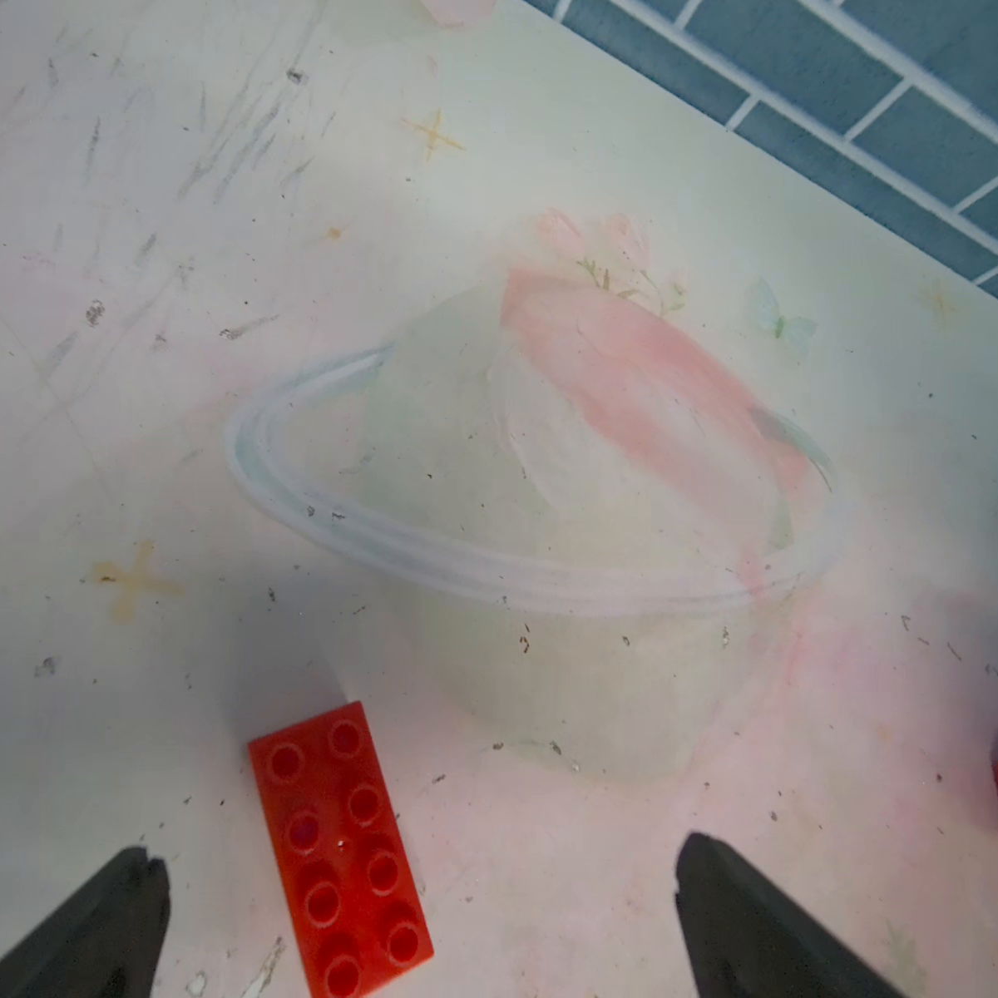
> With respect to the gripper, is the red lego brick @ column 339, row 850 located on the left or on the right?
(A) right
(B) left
B
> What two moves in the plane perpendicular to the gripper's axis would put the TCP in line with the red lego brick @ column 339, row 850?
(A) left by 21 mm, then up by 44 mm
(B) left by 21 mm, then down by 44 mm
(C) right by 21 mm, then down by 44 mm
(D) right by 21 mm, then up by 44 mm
B
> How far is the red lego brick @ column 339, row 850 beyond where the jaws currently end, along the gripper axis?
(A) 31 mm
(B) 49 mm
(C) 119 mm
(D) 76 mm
A
